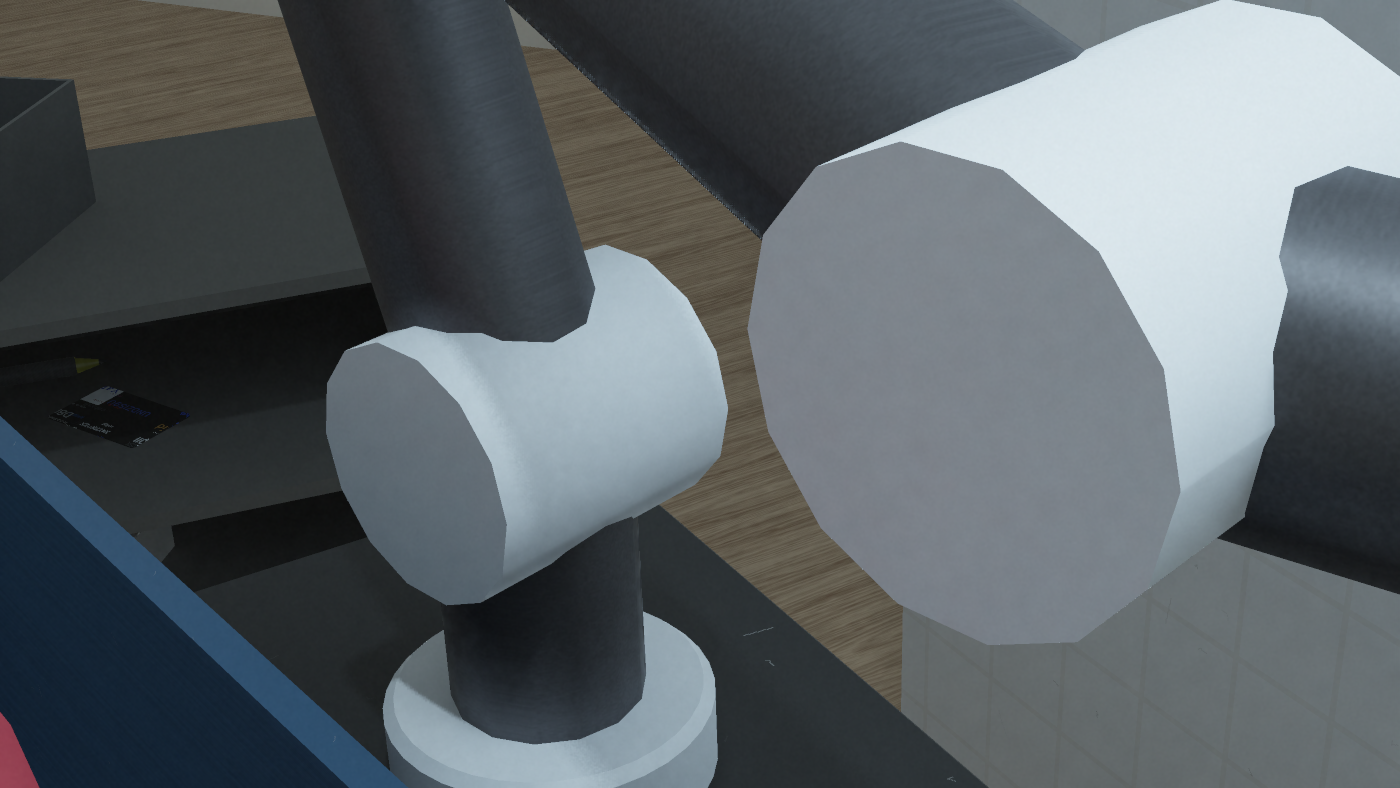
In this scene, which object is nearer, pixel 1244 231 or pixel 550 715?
pixel 1244 231

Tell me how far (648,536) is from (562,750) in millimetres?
193

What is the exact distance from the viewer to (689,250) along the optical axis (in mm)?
3072

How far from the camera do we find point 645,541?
0.853 metres

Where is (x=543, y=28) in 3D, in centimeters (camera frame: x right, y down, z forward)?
(-3.5, -8.1, 45.4)

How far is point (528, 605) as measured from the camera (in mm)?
651

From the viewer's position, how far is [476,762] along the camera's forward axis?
66.9cm

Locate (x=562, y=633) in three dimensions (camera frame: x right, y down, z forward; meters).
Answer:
(-0.044, 0.077, 0.658)

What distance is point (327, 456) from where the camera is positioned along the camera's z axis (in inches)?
53.22

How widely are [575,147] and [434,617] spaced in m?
2.712

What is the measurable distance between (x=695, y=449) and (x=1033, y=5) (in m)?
0.294

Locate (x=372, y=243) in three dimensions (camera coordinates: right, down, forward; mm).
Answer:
(-100, -46, 624)

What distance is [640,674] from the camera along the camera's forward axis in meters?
0.693

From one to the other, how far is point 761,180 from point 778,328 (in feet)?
0.143

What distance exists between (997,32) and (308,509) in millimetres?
1263

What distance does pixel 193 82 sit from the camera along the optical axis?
3835 millimetres

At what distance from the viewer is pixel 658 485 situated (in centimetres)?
65.2

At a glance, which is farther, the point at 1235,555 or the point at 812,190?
the point at 1235,555

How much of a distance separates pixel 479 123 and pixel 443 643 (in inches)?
8.31

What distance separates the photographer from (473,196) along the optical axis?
0.610 meters

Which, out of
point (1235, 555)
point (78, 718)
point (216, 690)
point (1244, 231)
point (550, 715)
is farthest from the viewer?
point (1235, 555)

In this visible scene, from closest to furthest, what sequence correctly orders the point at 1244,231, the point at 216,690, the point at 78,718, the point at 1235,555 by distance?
the point at 1244,231, the point at 216,690, the point at 78,718, the point at 1235,555
